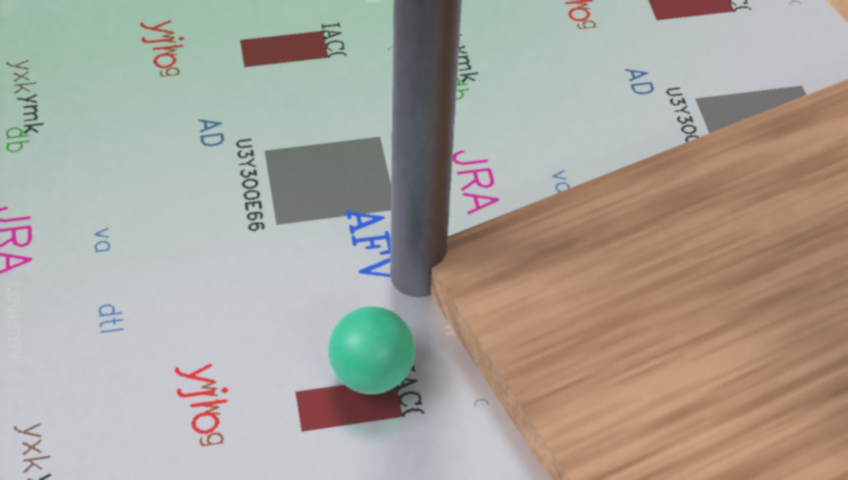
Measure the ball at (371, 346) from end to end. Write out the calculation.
True size ~ 2.9 cm
Endpoints: (371, 306), (371, 393)
Apparent size = 393 - 306 = 87 px
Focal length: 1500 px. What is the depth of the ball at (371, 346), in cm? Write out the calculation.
Depth = focal length * true size / apparent size = 1500 * 2.9 / 87 = 50.0 cm
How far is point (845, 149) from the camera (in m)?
0.57
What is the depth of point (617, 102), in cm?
60.2
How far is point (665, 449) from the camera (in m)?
0.48
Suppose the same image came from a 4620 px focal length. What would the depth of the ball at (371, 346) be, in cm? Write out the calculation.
Depth = focal length * true size / apparent size = 4620 * 2.9 / 87 = 154.0 cm
